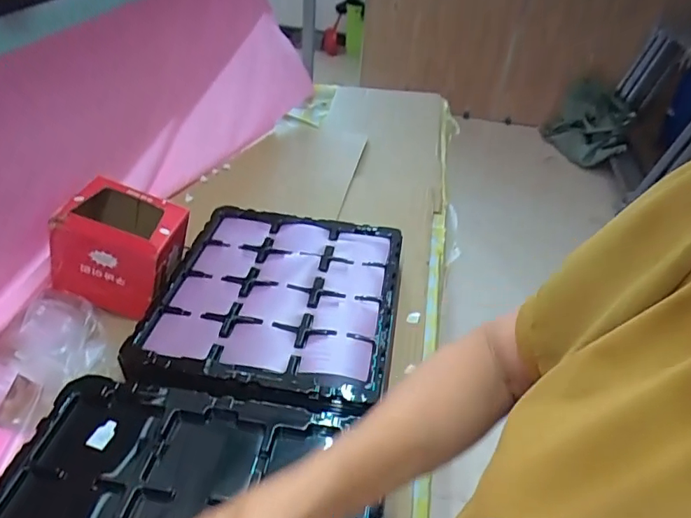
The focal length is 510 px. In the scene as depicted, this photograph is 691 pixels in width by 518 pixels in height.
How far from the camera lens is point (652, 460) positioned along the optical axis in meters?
0.186

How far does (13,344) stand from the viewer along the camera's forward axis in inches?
27.39

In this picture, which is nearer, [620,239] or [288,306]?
[620,239]

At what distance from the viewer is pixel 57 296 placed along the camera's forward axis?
0.726 metres

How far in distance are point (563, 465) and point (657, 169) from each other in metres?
2.422

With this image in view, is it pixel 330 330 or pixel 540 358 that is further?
pixel 330 330

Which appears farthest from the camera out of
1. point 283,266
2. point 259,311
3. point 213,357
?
point 283,266

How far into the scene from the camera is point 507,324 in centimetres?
40.7

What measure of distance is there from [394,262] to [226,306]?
269 millimetres

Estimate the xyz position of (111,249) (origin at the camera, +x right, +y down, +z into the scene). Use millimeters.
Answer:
(-326, -13, 705)

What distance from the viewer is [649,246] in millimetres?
253

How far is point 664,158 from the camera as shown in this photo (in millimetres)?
2225

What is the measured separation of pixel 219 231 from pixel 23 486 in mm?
482

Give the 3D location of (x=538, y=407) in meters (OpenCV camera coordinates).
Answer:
(0.101, 0.078, 0.267)

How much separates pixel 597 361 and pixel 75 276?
0.717 metres

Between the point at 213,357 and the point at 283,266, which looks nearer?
the point at 213,357

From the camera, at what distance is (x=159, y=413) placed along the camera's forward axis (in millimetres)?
520

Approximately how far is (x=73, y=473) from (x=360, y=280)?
44.7 cm

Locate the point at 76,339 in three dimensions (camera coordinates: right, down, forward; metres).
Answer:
(-0.359, 0.108, 0.677)

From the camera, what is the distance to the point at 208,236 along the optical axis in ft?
2.761

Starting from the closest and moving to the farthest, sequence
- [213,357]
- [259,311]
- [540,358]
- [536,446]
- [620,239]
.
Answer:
[536,446] → [620,239] → [540,358] → [213,357] → [259,311]

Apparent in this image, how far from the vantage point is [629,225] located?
10.71 inches

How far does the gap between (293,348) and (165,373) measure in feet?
0.534
